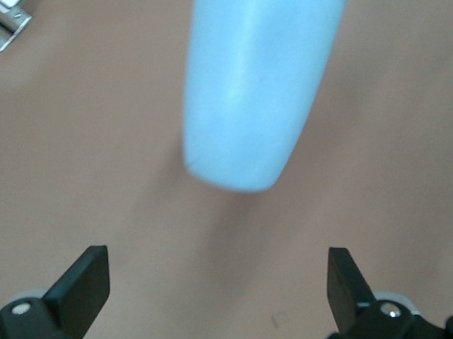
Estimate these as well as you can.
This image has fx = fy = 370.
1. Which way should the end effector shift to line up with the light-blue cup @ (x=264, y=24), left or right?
Right.
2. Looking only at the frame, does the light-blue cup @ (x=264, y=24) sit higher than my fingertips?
Yes.
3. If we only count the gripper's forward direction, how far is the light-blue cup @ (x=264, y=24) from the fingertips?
About 3.4cm.
